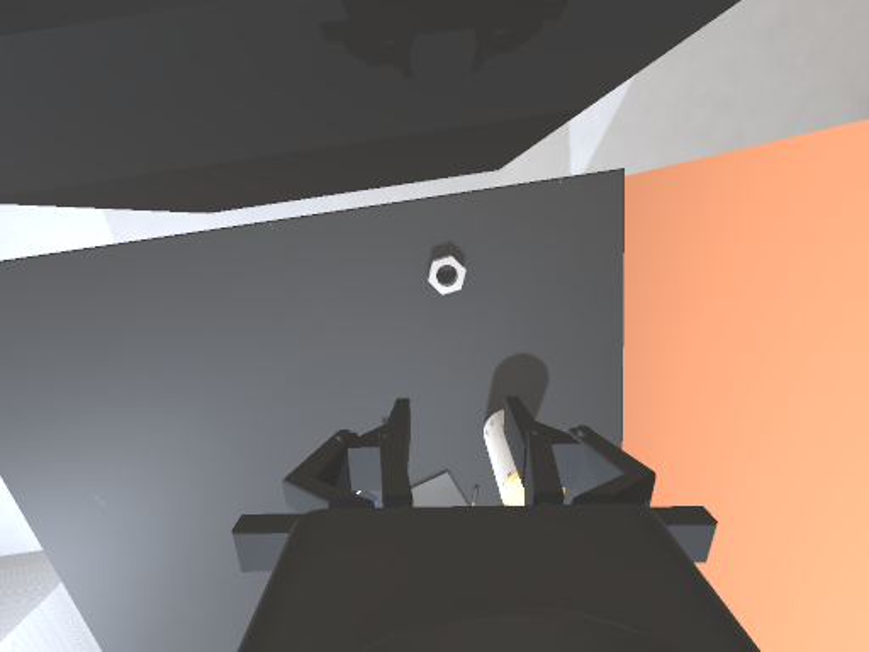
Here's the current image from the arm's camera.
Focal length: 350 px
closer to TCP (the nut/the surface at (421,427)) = nut
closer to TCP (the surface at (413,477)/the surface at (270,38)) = surface at (270,38)
